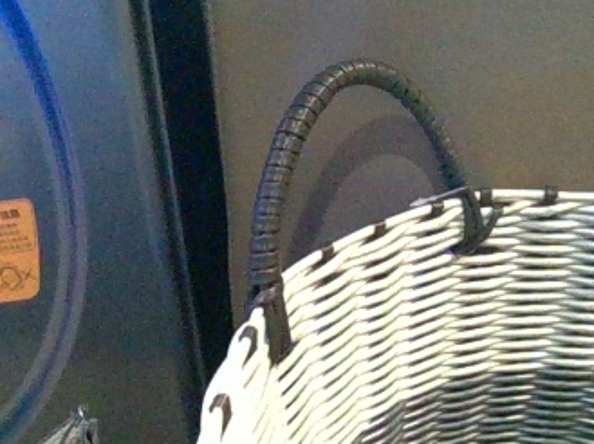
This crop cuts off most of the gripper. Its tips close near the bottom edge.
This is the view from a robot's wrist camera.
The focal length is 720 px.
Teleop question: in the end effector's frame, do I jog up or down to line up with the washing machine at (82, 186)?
down
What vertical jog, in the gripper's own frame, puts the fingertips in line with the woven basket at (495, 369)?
down: 0.199m
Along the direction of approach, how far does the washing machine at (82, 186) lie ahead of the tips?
0.258m
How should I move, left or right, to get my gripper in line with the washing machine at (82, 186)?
left
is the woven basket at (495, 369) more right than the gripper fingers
yes
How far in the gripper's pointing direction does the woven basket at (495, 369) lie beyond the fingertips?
0.266m
